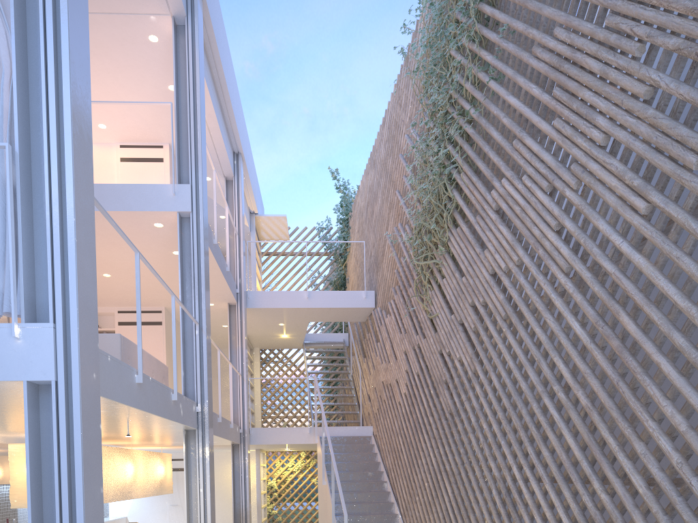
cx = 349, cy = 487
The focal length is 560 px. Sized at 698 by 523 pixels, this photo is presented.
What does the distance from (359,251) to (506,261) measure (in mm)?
4202

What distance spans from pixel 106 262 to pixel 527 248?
320 centimetres

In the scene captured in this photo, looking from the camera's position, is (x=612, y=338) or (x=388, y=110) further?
(x=388, y=110)

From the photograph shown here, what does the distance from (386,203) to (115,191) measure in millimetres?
2505

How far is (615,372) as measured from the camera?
1.80 meters

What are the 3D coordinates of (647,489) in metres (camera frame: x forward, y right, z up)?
(1.67, 0.89, -0.01)

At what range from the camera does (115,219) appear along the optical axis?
3.52 m

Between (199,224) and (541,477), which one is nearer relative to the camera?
(541,477)

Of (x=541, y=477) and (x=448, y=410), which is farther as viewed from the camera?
(x=448, y=410)

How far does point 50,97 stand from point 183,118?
2.24 m

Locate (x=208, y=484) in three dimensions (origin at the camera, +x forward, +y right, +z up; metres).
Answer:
(3.48, -0.87, 0.01)

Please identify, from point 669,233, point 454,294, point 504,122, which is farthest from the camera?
point 454,294

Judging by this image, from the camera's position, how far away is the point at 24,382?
5.29 feet

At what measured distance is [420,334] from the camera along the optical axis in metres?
3.89

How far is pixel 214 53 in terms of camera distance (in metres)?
4.00

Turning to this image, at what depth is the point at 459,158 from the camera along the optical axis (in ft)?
10.1

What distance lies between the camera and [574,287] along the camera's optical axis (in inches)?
79.6

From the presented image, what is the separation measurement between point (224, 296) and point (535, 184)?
3424 mm

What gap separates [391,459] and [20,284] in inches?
137

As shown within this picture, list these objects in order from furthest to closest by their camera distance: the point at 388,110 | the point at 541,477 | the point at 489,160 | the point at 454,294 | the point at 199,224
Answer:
the point at 388,110, the point at 199,224, the point at 454,294, the point at 489,160, the point at 541,477

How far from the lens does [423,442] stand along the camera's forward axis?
3886 millimetres

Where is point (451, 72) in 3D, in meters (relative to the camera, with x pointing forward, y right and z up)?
(3.26, 0.60, 2.41)

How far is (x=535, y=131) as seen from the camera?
2378 mm
